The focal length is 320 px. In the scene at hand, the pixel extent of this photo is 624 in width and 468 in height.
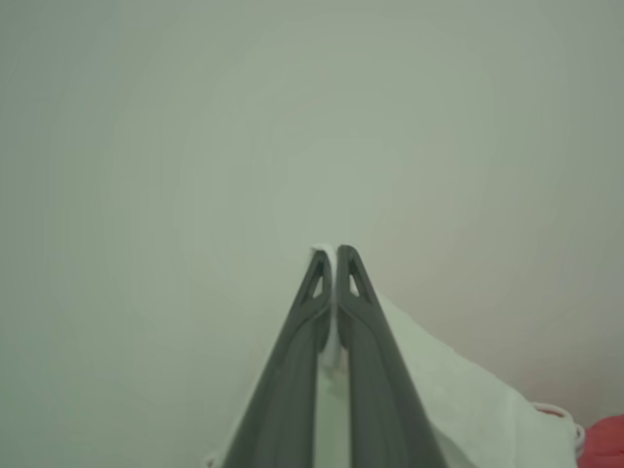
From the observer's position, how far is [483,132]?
0.37m

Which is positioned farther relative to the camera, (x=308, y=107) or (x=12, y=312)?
(x=308, y=107)

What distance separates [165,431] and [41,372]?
0.324ft

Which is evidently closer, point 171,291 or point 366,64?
point 171,291

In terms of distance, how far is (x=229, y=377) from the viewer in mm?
258

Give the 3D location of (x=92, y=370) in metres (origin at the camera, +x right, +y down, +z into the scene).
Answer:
(-0.161, 0.100, 0.232)

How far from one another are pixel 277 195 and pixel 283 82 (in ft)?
0.36

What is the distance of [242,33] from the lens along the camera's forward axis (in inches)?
11.84

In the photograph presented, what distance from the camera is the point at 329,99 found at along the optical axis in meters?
0.32

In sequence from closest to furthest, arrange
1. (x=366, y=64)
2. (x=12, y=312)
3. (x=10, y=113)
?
(x=12, y=312) → (x=10, y=113) → (x=366, y=64)

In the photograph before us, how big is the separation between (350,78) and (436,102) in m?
0.10

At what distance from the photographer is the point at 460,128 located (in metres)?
0.37

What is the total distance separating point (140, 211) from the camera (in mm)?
234

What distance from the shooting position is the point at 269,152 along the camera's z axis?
312mm

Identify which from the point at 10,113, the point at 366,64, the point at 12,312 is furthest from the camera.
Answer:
the point at 366,64

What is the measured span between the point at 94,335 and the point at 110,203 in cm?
9.7

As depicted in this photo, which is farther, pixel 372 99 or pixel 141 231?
pixel 372 99

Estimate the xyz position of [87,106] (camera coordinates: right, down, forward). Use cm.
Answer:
(-18.5, -10.5, 26.9)

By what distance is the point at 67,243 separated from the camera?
0.23m

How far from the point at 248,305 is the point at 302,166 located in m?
0.15

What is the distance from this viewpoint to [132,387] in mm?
238

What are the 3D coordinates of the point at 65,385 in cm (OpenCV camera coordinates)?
(-17.9, 11.1, 22.8)

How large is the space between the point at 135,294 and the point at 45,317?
0.06 m
